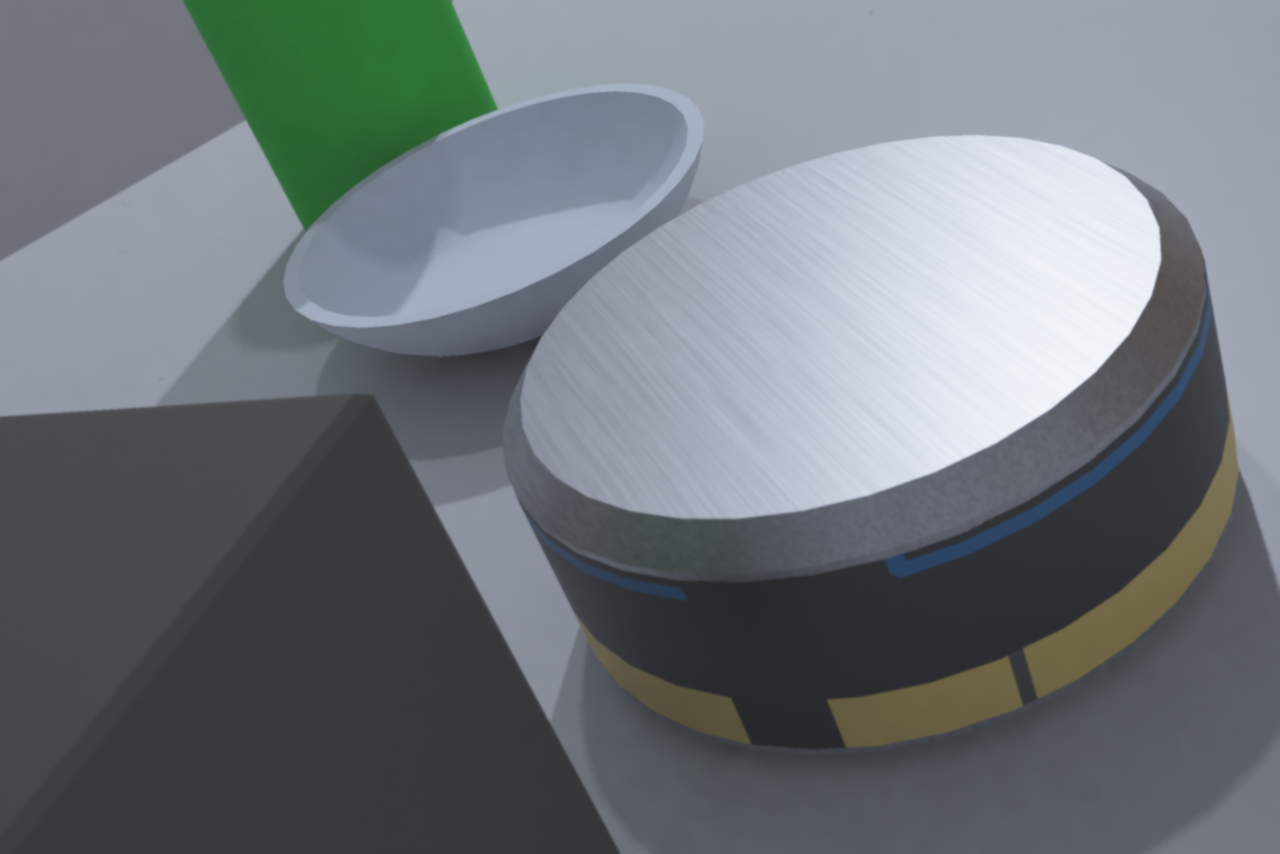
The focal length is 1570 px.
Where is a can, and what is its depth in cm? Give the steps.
Position in the image: (882, 443)
Edges: (547, 559), (1217, 336)
Size in the image = sqrt((1217 - 547)**2 + (559 - 336)**2) = 706 px
Real size ~ 7.8 cm
Distance from the camera = focal length * real size / size in the image = 1570 * 7.8 / 706 = 17.3 cm
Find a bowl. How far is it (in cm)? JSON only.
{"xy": [497, 220], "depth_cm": 31.3}
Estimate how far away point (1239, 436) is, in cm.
19.5
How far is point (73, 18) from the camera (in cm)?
273.8
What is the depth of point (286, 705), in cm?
10.3
